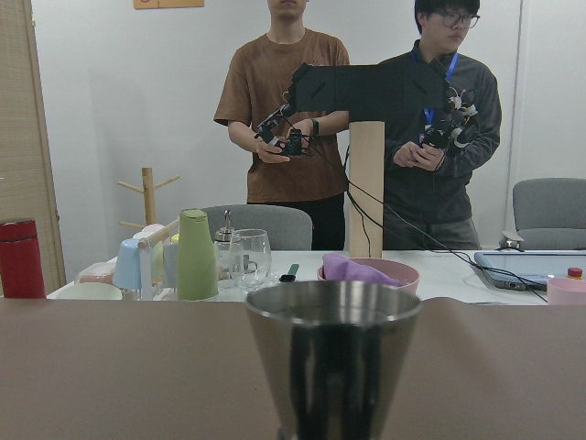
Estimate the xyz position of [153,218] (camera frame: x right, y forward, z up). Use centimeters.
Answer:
(-35.1, 106.5, 1.0)

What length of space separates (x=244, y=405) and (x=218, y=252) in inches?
18.65

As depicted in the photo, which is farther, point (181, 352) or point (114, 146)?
point (114, 146)

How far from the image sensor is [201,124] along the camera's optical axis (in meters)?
2.494

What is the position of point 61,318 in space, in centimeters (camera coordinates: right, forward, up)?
(-33.8, 61.9, -14.0)

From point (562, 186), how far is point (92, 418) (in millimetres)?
2262

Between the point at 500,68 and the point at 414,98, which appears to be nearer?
the point at 414,98

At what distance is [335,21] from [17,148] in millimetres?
1702

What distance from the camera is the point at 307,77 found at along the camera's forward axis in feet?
3.844

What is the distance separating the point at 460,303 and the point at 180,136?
2.180 meters

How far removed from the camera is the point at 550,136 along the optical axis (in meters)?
2.416

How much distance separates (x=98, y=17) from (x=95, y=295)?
2142 millimetres

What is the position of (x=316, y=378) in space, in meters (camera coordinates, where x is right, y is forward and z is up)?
(0.011, 0.202, -0.074)

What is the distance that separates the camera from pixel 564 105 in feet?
7.811

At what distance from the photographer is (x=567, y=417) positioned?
387mm

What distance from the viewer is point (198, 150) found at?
8.282ft

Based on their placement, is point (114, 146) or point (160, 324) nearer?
point (160, 324)

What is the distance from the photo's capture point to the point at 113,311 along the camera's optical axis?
642 millimetres

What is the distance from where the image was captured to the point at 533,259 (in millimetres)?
1107

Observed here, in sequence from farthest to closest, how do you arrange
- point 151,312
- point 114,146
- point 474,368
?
point 114,146, point 151,312, point 474,368

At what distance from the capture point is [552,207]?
208.4 cm

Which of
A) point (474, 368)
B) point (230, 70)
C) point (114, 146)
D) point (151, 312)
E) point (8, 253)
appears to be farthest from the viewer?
point (114, 146)

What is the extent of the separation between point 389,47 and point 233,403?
92.89 inches
